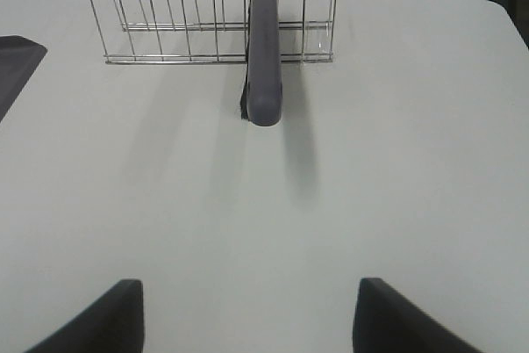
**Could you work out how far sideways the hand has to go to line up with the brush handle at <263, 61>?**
Estimate: 1.8 cm to the right.

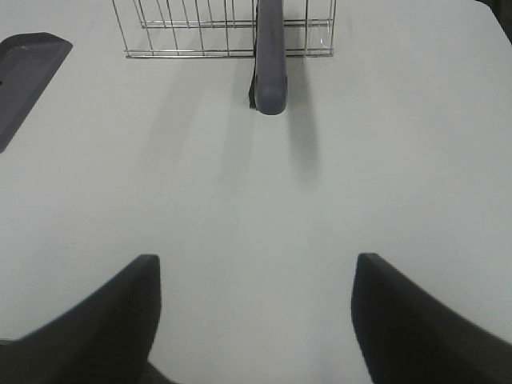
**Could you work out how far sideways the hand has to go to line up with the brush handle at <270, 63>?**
Estimate: 1.8 cm to the right.

